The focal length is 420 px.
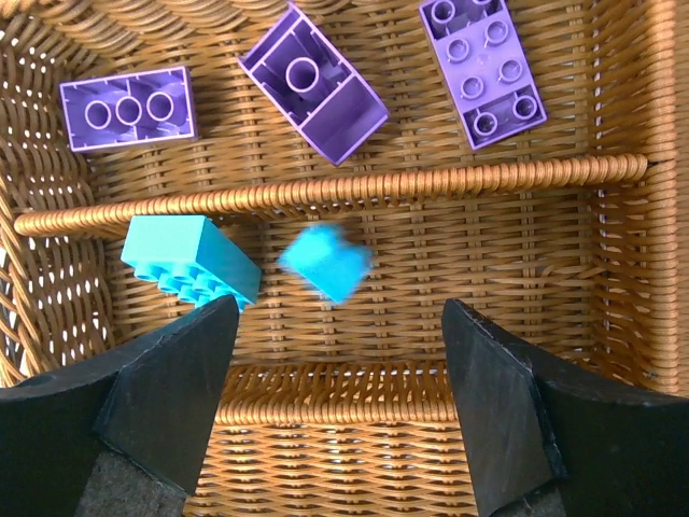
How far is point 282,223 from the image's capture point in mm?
215

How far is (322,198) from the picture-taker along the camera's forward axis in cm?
15.6

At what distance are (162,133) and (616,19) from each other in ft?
0.648

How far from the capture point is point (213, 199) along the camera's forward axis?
16.3cm

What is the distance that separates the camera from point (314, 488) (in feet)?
0.737

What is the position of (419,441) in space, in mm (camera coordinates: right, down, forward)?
(34, 94, 213)

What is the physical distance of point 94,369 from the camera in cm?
8.3

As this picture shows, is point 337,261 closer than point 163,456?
No

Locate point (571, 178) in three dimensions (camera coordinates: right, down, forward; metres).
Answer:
(0.074, -0.027, 0.143)

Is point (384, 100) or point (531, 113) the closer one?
point (531, 113)

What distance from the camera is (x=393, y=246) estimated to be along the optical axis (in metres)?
0.206

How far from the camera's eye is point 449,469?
0.211 meters

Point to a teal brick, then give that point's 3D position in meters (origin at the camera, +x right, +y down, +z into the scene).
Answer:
(190, 261), at (-0.061, 0.002, 0.159)

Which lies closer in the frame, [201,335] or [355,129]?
[201,335]

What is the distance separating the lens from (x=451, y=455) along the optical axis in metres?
0.211

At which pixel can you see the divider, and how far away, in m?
(431, 183), 0.148 m

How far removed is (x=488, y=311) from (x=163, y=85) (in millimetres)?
188

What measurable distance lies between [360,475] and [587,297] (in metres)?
0.143

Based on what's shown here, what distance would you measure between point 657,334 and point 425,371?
0.308ft
